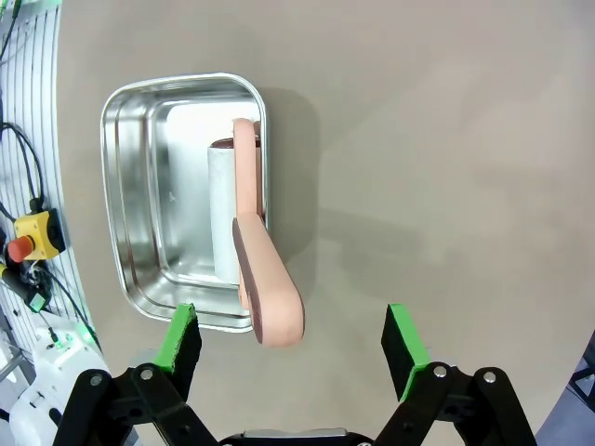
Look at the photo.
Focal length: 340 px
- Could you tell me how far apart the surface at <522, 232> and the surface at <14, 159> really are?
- Approximately 77.2 cm
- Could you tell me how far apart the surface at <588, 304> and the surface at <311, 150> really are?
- Approximately 32.1 cm
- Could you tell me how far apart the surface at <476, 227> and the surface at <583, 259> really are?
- Approximately 13.0 cm
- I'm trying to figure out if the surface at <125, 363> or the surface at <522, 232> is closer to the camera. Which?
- The surface at <522, 232>
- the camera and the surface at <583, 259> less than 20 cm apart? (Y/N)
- N
